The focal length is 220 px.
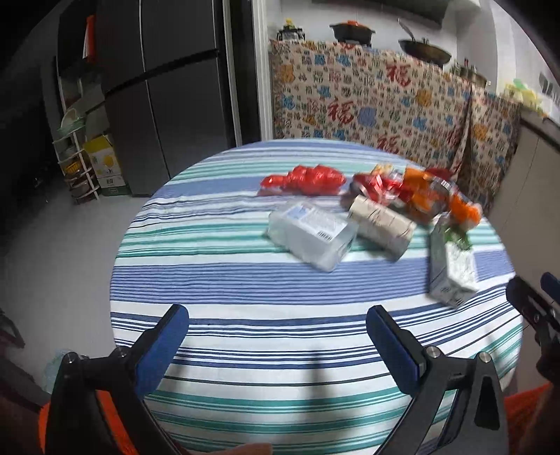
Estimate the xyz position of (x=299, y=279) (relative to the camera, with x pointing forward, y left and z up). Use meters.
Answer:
(0.214, -0.023, -0.040)

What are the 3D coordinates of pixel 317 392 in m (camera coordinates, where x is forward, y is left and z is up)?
(0.135, -0.032, -0.121)

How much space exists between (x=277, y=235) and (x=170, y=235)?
145 mm

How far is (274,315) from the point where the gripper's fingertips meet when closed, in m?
0.066

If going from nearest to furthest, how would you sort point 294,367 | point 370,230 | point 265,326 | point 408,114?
point 294,367, point 265,326, point 370,230, point 408,114

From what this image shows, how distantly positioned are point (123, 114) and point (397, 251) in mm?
1471

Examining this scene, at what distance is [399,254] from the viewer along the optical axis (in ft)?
0.726

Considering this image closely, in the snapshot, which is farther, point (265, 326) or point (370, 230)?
point (370, 230)

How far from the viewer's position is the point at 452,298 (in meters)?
0.166

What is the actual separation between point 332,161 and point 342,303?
321 millimetres

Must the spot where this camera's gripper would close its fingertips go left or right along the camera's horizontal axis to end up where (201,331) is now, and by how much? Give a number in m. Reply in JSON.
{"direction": "left", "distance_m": 0.068}

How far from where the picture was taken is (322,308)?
0.625 feet

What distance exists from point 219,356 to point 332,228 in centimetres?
16.6

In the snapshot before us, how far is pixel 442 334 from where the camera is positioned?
0.154 metres

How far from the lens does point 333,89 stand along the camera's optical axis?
0.718 meters

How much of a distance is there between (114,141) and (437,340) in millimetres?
1710

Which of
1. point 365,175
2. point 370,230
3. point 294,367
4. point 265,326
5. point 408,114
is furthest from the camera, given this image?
point 408,114

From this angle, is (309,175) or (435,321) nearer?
(435,321)

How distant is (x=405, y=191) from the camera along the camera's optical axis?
0.248 meters

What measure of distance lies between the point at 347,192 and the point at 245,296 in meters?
0.235

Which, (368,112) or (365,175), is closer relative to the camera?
(365,175)

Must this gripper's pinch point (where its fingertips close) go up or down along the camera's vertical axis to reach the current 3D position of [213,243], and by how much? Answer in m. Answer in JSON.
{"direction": "up", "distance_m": 0.031}

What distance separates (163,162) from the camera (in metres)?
1.092

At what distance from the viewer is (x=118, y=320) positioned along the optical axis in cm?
17.2

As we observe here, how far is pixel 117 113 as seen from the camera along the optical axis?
0.870 meters

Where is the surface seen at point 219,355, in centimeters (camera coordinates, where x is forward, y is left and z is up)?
(15.9, 4.8, -9.9)

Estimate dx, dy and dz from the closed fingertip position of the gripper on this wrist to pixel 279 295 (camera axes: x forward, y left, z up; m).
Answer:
(0.071, -0.003, -0.019)
